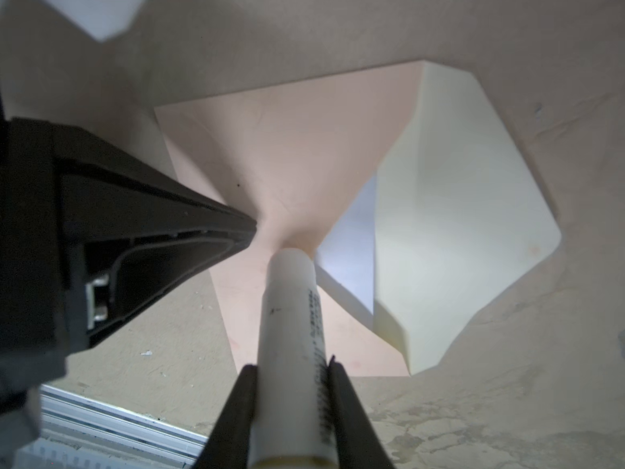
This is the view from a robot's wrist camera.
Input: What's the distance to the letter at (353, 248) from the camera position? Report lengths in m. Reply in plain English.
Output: Looks like 0.146 metres.
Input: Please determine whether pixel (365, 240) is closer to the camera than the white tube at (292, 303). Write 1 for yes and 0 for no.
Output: 0
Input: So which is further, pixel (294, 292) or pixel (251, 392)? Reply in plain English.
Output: The more distant is pixel (294, 292).
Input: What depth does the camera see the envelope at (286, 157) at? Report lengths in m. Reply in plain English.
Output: Around 0.123 metres.
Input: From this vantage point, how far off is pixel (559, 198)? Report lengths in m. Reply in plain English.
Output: Somewhere near 0.135 metres.
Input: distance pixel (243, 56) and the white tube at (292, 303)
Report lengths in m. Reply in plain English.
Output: That's roughly 0.091 metres.
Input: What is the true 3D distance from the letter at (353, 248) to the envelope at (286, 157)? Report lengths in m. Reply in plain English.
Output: 0.056 metres or so.
